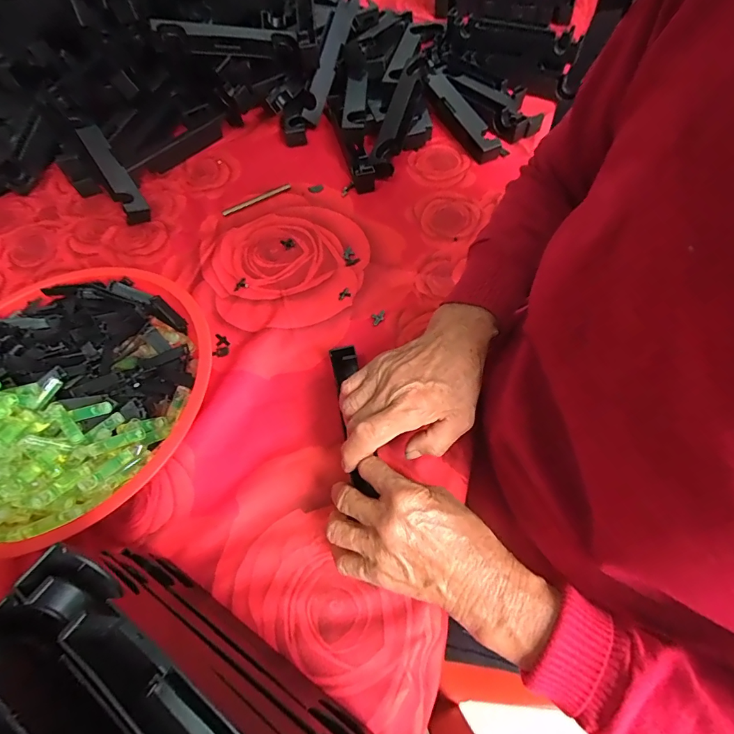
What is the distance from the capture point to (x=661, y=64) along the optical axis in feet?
0.646

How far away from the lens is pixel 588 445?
225 millimetres

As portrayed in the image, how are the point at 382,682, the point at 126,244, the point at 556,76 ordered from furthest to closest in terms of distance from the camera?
the point at 556,76
the point at 126,244
the point at 382,682

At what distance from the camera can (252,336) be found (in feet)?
1.408

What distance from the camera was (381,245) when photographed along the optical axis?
0.502 m

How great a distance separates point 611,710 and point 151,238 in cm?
60.8

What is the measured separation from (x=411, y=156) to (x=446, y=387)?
430 millimetres

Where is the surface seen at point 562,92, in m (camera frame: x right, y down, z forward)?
(0.300, -0.422, 0.638)

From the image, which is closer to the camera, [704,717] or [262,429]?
[704,717]

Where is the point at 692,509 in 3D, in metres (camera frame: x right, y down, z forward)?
(0.140, 0.061, 0.179)

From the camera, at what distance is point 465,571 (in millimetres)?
249

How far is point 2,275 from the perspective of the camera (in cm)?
51.3

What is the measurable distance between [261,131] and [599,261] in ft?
1.999

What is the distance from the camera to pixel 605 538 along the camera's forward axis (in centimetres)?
22.6

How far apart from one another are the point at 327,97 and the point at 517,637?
69.5 centimetres

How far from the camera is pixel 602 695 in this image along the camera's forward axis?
217 mm

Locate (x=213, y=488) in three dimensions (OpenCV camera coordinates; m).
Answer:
(-0.129, 0.102, 0.348)

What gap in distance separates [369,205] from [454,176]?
128mm

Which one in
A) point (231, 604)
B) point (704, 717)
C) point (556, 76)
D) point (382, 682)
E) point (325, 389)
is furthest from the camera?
point (556, 76)

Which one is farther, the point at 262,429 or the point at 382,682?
the point at 262,429

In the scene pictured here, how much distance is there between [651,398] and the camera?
0.190 metres

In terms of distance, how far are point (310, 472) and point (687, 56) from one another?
0.343 metres

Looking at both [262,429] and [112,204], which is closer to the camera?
[262,429]
